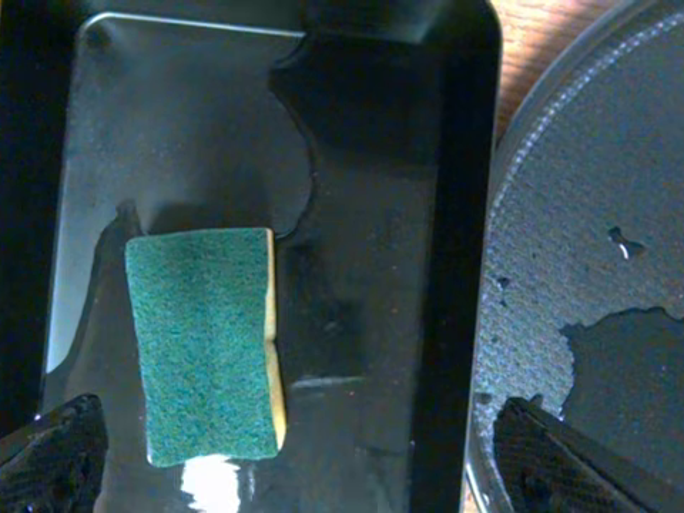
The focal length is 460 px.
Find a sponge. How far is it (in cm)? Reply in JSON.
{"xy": [201, 282], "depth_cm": 17.7}
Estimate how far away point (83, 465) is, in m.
0.08
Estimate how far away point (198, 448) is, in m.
0.18
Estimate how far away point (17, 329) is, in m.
0.19
